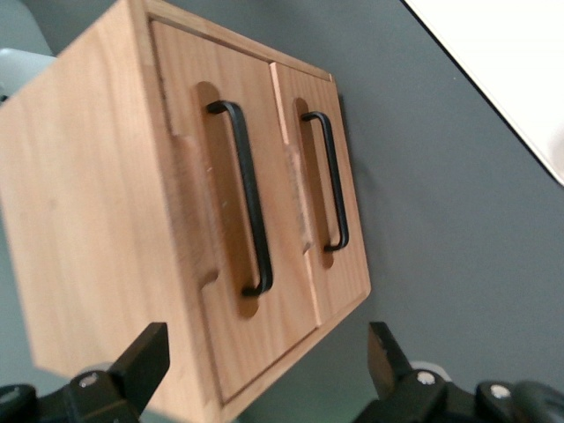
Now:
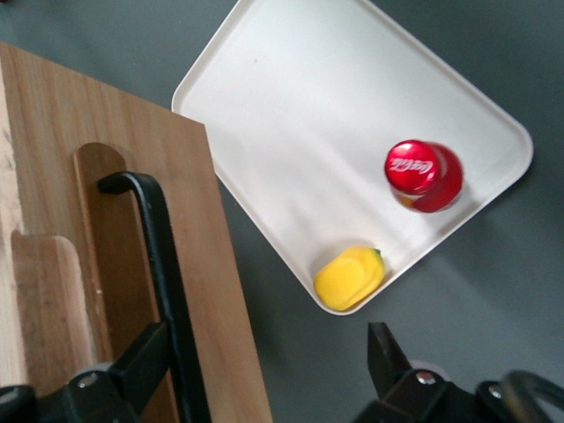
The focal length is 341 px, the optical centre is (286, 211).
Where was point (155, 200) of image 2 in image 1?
moved
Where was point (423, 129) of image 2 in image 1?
out of view
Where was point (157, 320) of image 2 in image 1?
moved
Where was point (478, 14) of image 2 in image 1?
out of view
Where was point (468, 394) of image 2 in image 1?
on the gripper
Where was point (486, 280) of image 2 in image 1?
out of view
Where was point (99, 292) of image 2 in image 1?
moved
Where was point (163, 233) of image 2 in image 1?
moved
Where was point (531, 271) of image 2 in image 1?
out of view
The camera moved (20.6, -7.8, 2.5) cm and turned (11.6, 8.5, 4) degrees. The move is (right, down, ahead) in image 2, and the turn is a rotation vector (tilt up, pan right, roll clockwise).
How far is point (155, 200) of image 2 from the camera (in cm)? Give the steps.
Same point in image 1: it moved, so can't triangulate
Depth by eye ≈ 15.5 cm
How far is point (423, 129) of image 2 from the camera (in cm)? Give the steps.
Same point in image 1: out of view, so can't triangulate
Depth by eye ≈ 35.2 cm
